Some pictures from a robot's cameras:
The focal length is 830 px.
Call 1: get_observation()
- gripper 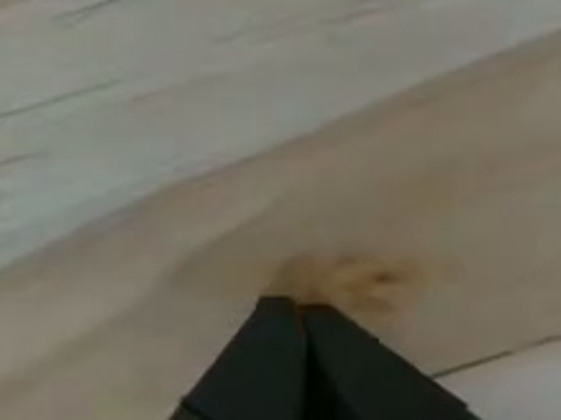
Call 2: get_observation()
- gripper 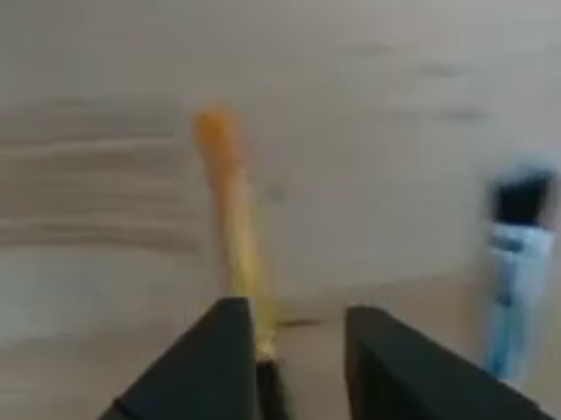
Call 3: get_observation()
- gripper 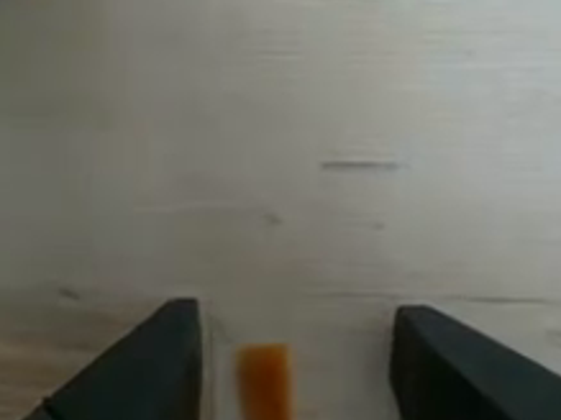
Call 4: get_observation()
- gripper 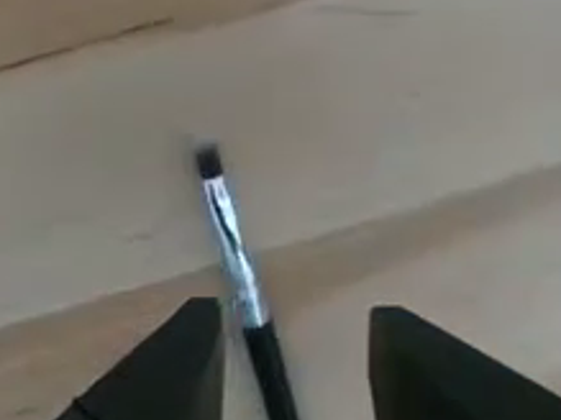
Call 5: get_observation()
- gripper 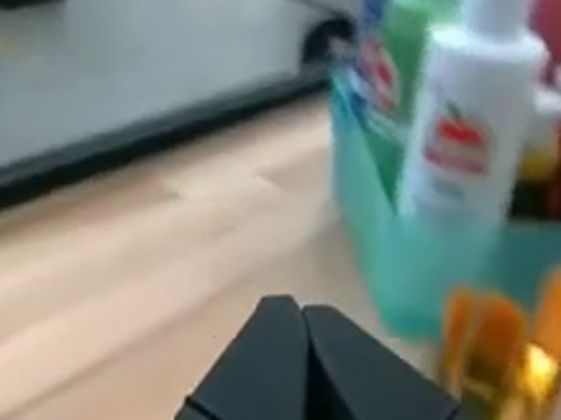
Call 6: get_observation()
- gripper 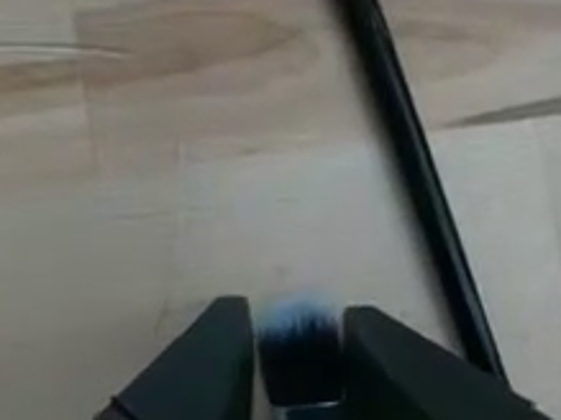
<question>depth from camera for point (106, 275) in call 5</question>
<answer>41.6 cm</answer>
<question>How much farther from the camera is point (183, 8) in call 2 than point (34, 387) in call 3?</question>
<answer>4.4 cm</answer>
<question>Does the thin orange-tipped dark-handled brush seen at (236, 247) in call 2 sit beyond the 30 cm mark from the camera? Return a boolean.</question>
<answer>False</answer>
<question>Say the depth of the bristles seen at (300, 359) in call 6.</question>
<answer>10.7 cm</answer>
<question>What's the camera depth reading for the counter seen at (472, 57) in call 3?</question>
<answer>10.7 cm</answer>
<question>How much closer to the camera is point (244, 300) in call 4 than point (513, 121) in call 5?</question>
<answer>19.7 cm</answer>
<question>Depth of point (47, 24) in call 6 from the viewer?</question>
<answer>10.3 cm</answer>
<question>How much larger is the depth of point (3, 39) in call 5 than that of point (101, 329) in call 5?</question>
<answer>262.4 cm</answer>
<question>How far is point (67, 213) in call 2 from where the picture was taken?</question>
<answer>15.3 cm</answer>
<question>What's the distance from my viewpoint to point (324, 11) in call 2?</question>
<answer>14.9 cm</answer>
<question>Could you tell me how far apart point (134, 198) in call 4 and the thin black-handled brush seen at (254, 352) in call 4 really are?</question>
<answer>3.9 cm</answer>
